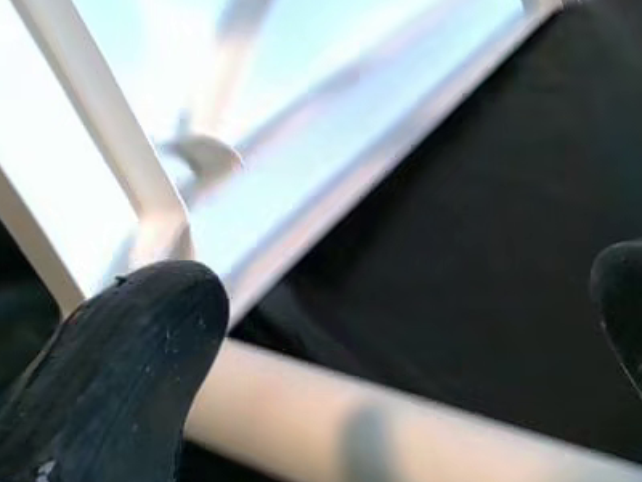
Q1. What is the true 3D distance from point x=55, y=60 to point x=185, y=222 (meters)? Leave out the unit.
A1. 0.082

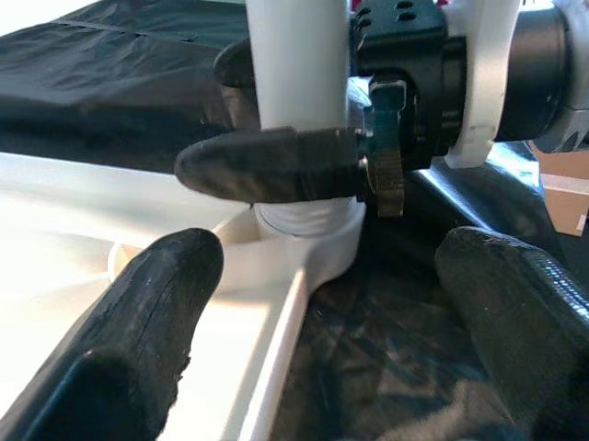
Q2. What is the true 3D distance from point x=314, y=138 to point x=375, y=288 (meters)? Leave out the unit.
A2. 0.090

